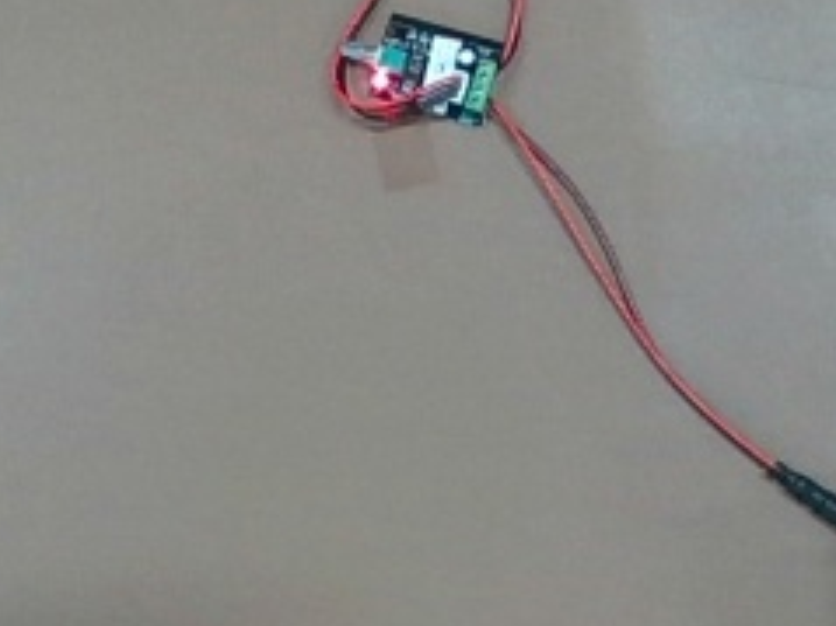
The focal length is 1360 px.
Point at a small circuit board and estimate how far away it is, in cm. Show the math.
Position in the image: (424, 54)
Edge pixels: (378, 54), (492, 87)
Size in pixels = sqrt((492 - 378)^2 + (87 - 54)^2) = 119 px
True size ≈ 4.9 cm
Depth = focal length * true size / size in pixels = 1360 * 4.9 / 119 = 56.0 cm
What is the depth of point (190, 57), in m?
0.576
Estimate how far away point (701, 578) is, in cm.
56.8
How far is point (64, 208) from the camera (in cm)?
58.7
